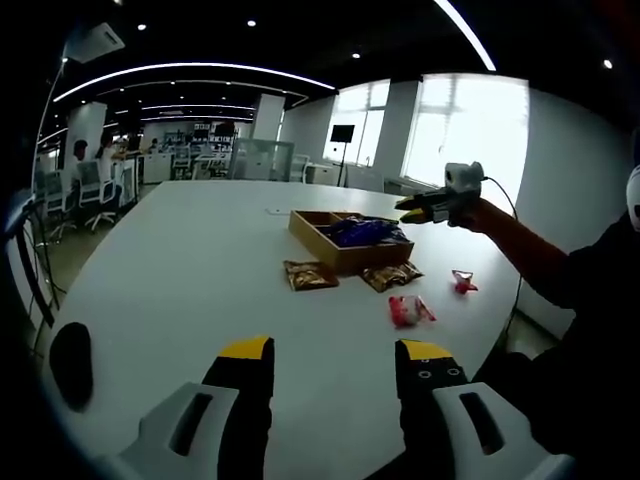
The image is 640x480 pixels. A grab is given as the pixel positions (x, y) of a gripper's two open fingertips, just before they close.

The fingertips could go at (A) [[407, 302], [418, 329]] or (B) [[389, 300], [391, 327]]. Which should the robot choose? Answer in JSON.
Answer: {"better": "A", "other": "slips"}

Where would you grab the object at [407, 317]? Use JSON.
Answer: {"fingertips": [[382, 312], [438, 316]]}

